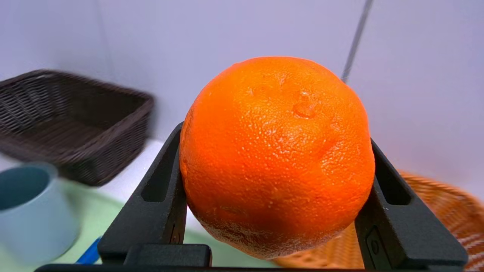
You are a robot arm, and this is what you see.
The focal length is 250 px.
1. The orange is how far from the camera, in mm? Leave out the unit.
69
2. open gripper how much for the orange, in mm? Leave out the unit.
65
